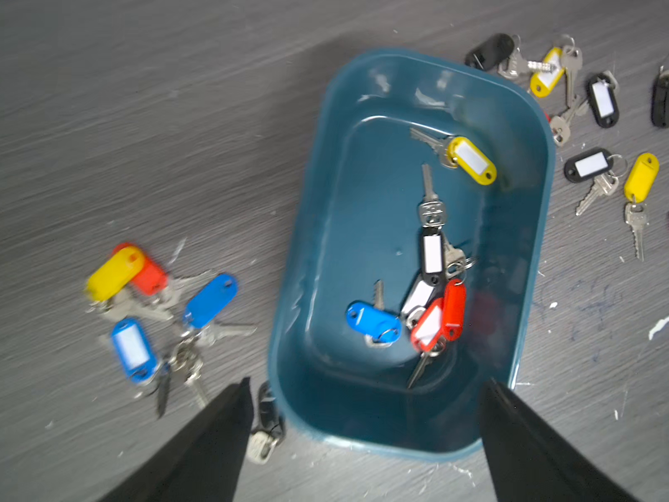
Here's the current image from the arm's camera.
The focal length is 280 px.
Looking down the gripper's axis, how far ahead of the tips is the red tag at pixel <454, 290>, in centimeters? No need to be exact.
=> 14 centimeters
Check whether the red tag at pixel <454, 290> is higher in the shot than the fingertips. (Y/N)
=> Y
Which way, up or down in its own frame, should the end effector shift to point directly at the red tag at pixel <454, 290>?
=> Down
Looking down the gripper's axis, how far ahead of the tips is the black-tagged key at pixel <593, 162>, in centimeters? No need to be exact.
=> 21 centimeters
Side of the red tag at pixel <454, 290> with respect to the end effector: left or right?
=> Right
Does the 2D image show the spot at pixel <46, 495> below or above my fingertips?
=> Below
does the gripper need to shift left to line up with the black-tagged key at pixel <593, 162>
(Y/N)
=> N
